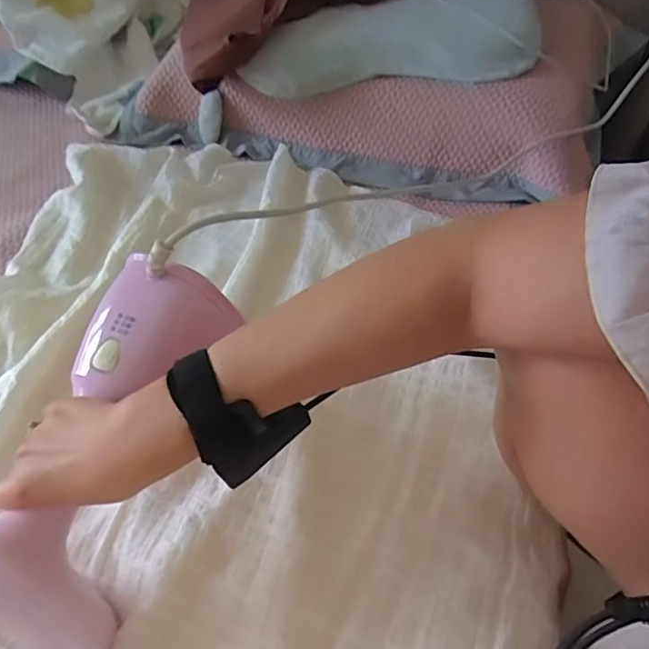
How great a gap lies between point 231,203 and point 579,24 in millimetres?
493

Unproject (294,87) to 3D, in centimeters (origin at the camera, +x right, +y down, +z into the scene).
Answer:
(-3.6, -29.4, 66.0)

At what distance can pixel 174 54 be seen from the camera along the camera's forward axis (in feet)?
2.350

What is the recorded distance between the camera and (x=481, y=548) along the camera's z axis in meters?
0.408

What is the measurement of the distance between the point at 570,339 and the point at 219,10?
2.014 feet

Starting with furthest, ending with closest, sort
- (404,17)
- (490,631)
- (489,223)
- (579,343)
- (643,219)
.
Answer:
(404,17) > (490,631) > (489,223) > (579,343) > (643,219)

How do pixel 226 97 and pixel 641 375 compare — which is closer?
pixel 641 375

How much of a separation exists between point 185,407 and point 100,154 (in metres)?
0.513

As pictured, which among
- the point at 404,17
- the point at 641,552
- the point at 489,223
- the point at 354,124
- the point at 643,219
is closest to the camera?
the point at 643,219

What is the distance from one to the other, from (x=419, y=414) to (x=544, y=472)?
0.174 metres

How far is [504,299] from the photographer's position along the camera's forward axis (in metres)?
0.263

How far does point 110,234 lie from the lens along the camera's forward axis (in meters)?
0.628

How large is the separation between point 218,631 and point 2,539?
0.526ft

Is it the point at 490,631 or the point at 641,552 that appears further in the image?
the point at 490,631

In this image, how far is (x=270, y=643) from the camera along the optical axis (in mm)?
360

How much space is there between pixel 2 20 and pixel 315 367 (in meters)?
0.770

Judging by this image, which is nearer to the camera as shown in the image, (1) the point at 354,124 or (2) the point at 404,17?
(2) the point at 404,17

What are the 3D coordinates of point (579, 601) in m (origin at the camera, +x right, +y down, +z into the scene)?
(0.246, 0.267, 0.500)

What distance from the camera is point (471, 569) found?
399mm

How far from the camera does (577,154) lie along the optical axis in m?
0.604

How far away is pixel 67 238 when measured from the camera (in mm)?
614

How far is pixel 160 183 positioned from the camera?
2.144 feet

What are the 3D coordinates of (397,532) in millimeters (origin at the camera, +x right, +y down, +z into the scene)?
(58, 164, 412)
